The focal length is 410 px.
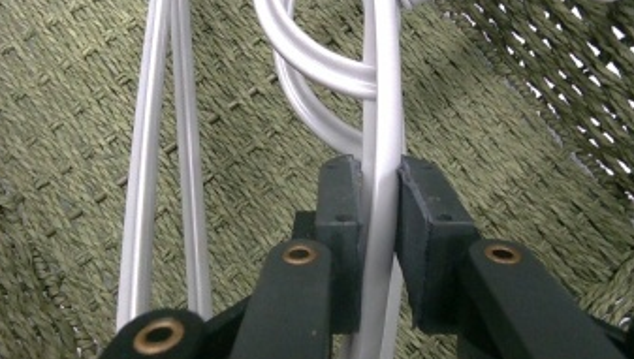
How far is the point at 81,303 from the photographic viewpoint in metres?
0.198

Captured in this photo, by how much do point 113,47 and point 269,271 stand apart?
204 millimetres

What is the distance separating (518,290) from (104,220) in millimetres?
197

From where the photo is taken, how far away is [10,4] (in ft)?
0.743

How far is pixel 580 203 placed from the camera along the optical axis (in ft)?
0.661

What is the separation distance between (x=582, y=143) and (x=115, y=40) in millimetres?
252

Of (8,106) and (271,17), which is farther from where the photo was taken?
(8,106)

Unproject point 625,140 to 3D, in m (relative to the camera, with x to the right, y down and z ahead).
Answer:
(0.141, -0.018, 0.177)

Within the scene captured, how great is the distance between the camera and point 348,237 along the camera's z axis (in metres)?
0.077

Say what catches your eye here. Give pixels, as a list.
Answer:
- white plastic hanger (377,124)

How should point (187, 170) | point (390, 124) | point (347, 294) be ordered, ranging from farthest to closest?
point (187, 170) > point (390, 124) > point (347, 294)

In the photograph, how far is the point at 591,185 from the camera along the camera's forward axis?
20.2 cm

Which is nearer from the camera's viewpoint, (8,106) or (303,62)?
(303,62)

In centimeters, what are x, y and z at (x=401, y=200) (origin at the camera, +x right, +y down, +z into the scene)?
(2.0, 0.5, 9.3)

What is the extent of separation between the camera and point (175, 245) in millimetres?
202

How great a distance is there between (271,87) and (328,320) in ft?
0.576

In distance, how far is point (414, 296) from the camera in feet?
0.261

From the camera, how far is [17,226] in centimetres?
20.5
